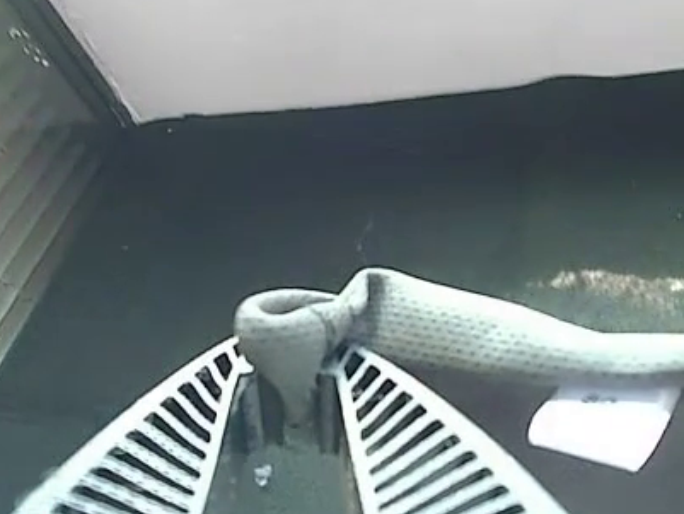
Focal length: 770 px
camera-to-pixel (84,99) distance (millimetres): 723
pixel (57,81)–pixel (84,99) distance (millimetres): 29
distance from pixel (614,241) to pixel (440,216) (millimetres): 125
